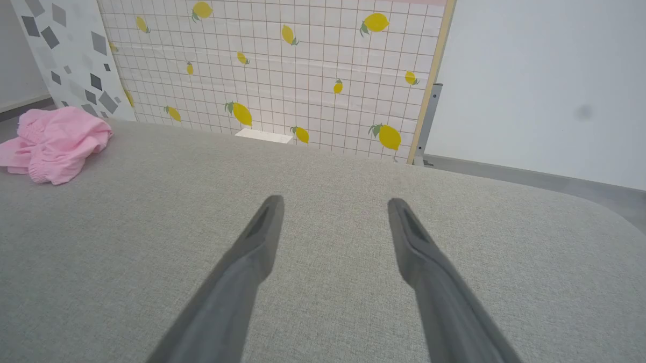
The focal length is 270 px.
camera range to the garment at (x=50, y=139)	37.9 cm
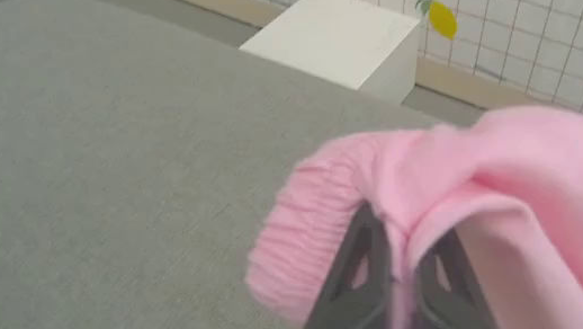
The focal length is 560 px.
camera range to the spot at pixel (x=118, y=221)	39.6 cm
